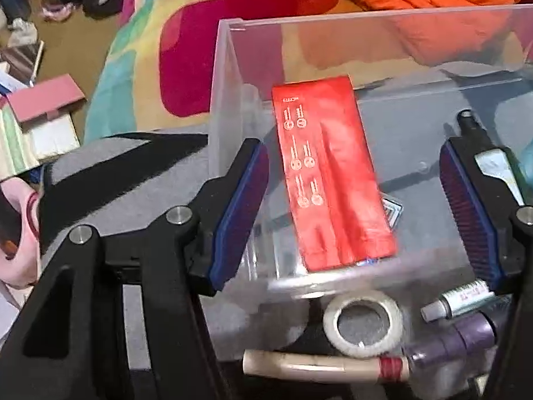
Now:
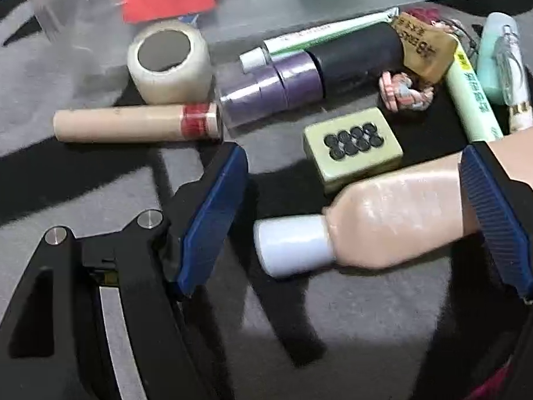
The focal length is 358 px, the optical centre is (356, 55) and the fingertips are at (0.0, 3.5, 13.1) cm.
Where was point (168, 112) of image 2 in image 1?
[365, 365]
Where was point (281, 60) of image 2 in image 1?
[461, 318]
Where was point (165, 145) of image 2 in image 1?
[354, 384]
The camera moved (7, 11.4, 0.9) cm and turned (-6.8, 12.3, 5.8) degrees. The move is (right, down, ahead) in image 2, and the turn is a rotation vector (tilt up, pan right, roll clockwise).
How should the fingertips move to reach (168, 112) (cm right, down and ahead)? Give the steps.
Same point in image 1: (365, 365)
Lens distortion: too large to triangulate
Depth by eye: about 13.3 cm
Right of the camera: about -7.8 cm
Down from the camera: about 2.4 cm
From the fingertips = (right, down, depth) - fingertips = (-7.8, 2.4, 13.3) - (0.0, 3.5, 13.1) = (-7.8, -1.1, 0.2) cm
Between the fingers? no
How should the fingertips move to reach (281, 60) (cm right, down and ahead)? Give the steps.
Same point in image 1: (461, 318)
Lens distortion: too large to triangulate
Depth by eye: about 15.5 cm
Right of the camera = (x - centre x) * depth / focal length = (281 - 356) * 15.5 / 358 = -3.2 cm
Down from the camera = (y - centre y) * depth / focal length = (60 - 55) * 15.5 / 358 = 0.2 cm
From the fingertips = (right, down, depth) - fingertips = (-3.2, 0.2, 15.5) - (0.0, 3.5, 13.1) = (-3.2, -3.3, 2.4) cm
Between the fingers? no
